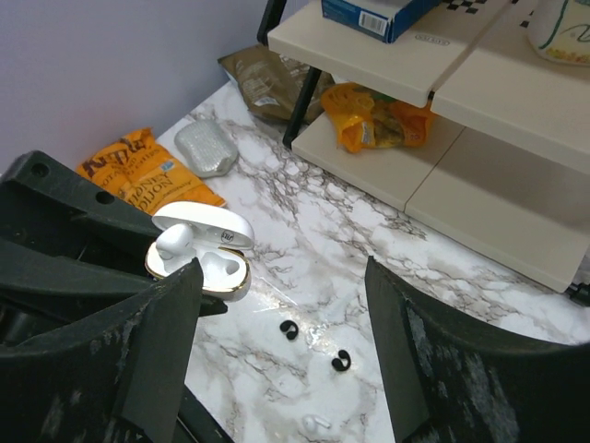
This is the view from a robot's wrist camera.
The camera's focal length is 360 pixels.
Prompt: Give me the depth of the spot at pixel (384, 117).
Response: 57.4 centimetres.

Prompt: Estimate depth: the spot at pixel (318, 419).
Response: 43.8 centimetres.

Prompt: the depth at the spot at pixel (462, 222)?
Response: 51.8 centimetres.

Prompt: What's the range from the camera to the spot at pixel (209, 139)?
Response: 69.4 centimetres.

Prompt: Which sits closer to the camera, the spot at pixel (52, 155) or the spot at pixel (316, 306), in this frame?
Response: The spot at pixel (316, 306).

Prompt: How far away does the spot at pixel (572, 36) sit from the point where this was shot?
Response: 35.4 centimetres.

